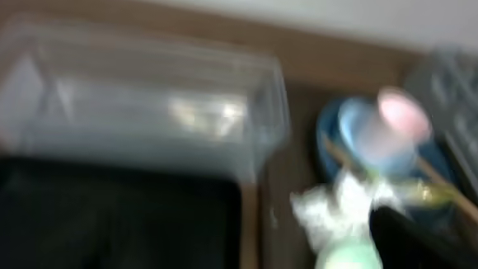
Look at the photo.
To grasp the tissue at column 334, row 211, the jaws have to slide right.
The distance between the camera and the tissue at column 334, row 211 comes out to 33.1 centimetres.
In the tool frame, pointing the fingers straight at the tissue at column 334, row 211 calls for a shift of 10.5 centimetres right and 17.4 centimetres down.
